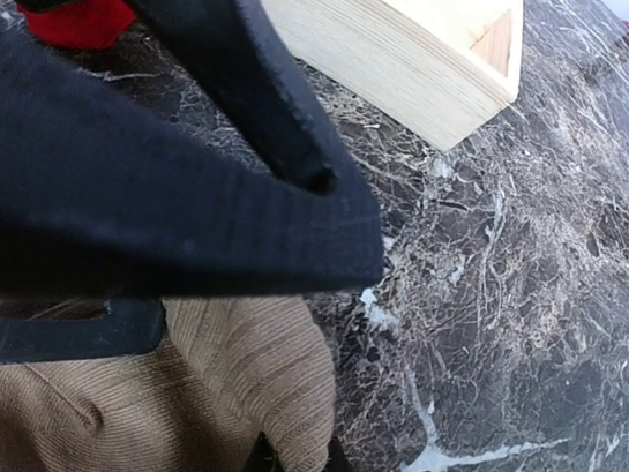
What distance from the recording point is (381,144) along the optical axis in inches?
5.91

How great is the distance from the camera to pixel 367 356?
137 millimetres

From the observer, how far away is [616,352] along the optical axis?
199 millimetres

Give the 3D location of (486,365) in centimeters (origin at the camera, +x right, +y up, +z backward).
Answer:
(7.5, -5.6, -15.6)

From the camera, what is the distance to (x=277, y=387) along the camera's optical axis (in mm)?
83

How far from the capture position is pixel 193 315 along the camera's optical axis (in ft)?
0.337

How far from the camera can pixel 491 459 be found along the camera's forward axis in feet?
0.501

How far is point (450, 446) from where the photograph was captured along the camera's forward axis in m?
0.145

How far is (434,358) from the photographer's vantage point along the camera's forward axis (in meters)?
0.147

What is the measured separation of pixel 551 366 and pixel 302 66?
0.612ft

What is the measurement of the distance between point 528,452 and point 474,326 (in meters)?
0.084

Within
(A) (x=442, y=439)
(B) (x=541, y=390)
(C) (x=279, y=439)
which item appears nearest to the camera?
(C) (x=279, y=439)

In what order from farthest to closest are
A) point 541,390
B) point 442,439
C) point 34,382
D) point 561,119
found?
point 561,119, point 541,390, point 442,439, point 34,382

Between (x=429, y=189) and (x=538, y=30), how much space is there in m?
0.164

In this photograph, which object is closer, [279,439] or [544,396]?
[279,439]

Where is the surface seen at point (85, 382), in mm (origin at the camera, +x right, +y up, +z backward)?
(-69, -45, -102)

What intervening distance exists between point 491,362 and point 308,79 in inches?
5.59

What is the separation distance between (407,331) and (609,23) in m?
0.367

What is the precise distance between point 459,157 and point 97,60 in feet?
0.505

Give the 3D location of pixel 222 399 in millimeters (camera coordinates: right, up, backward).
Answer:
(-28, -50, -111)

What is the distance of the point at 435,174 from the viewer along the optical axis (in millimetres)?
158

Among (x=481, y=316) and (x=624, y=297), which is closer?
(x=481, y=316)

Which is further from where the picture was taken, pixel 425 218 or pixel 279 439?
pixel 425 218
